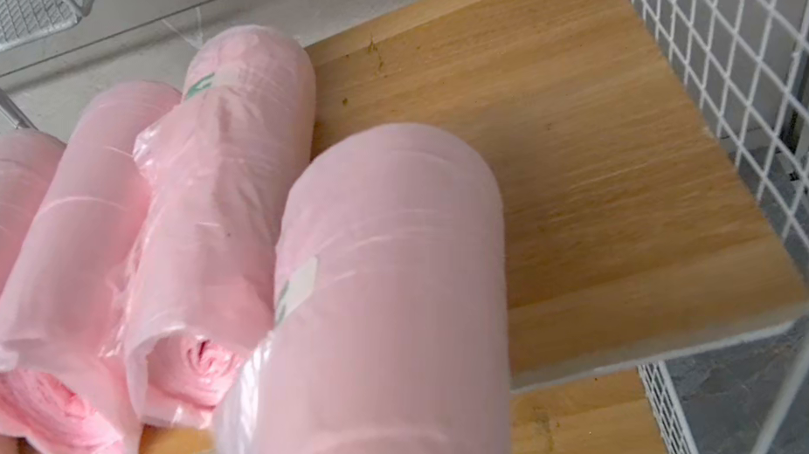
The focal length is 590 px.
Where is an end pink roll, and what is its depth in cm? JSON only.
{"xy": [224, 155], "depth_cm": 17.3}
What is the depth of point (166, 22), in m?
0.422
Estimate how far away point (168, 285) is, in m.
0.144
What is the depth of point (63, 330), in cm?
15.3
